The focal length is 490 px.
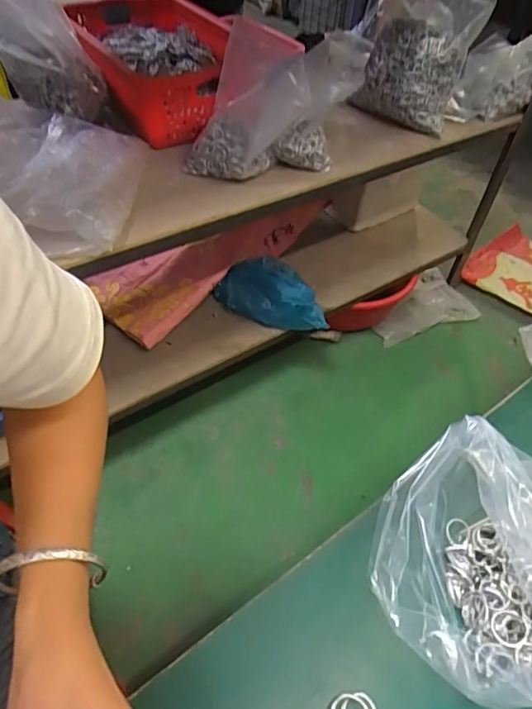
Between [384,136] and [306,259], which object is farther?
[306,259]

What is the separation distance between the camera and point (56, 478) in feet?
1.045

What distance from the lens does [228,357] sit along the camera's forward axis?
3.709 feet

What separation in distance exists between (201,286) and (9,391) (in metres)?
0.897

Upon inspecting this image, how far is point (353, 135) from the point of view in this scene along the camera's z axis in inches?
39.49

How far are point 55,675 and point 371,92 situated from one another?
3.578 feet

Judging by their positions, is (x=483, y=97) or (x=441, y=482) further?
(x=483, y=97)

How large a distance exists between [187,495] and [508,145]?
117.3 centimetres

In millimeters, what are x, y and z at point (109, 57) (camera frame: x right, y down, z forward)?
(-274, -520, 857)

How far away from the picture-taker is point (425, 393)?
130.2cm

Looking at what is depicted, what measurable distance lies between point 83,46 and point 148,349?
59.3cm

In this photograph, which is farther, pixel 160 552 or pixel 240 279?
pixel 240 279

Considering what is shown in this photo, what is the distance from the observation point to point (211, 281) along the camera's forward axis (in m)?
1.153

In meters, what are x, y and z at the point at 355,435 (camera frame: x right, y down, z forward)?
(0.229, 0.205, 1.247)

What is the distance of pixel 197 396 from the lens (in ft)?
4.255

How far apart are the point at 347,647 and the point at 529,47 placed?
122.6 centimetres

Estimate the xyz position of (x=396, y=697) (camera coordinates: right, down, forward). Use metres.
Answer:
(0.081, 0.211, 0.301)

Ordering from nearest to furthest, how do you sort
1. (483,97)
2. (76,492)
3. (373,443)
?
(76,492), (483,97), (373,443)

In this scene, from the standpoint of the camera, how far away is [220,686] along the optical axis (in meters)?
0.295

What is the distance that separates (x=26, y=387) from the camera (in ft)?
0.906

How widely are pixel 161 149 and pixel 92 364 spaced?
2.497ft

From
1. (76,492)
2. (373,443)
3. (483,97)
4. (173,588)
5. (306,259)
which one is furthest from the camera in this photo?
(306,259)

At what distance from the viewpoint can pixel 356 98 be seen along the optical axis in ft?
3.472
